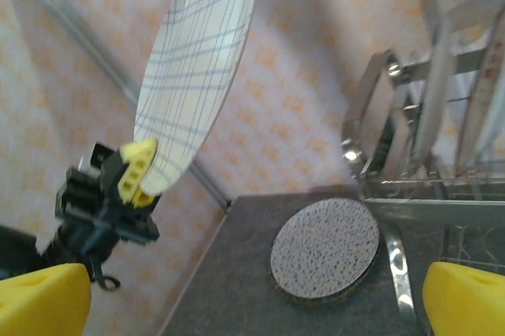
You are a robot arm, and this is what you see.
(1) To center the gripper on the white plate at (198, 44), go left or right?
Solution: left
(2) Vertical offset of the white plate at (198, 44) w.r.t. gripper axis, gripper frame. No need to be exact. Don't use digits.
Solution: twenty-five millimetres up
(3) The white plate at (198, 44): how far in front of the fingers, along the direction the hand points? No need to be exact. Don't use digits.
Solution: two hundred forty-nine millimetres
